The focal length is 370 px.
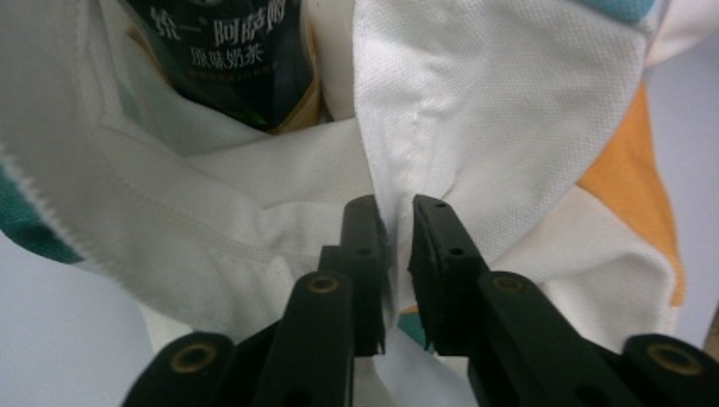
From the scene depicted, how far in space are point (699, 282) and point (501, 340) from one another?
19.5 centimetres

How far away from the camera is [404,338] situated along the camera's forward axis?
0.160 metres

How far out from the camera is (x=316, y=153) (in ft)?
0.449

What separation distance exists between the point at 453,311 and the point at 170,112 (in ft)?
0.335

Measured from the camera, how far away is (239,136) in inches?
4.93

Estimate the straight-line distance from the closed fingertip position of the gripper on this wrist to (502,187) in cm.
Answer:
3.9

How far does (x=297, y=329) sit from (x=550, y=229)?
114mm

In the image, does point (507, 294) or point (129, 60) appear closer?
point (507, 294)

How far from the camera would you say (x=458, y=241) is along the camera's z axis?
0.080 meters

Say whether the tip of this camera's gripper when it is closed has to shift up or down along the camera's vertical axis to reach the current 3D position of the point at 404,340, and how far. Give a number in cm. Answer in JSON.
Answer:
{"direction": "down", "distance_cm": 5.3}

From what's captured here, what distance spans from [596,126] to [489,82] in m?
0.032

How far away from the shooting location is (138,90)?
12.1 centimetres

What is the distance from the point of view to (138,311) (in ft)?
0.473

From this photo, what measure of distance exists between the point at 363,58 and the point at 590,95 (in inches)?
2.54

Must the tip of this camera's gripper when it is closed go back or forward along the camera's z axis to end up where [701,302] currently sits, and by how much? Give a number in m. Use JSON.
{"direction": "forward", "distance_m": 0.070}

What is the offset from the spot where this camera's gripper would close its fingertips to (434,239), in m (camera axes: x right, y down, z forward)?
(0.007, 0.002, -0.030)

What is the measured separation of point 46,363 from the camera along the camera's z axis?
0.136 m

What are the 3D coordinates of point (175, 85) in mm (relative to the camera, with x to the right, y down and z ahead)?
(-61, -39, 122)

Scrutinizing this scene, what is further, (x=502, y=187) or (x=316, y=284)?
(x=502, y=187)

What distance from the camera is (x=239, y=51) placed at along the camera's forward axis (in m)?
0.099

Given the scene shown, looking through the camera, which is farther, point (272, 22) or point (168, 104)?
point (168, 104)

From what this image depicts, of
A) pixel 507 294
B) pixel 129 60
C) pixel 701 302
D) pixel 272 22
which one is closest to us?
pixel 507 294

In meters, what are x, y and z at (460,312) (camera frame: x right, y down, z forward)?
(0.021, 0.023, 0.076)

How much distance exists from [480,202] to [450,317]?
5.7 centimetres

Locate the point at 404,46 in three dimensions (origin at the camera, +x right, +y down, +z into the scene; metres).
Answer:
(0.013, -0.043, 0.101)

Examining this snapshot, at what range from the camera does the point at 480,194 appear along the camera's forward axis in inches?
4.87

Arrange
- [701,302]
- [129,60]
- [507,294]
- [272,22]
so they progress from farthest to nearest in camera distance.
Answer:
1. [701,302]
2. [129,60]
3. [272,22]
4. [507,294]
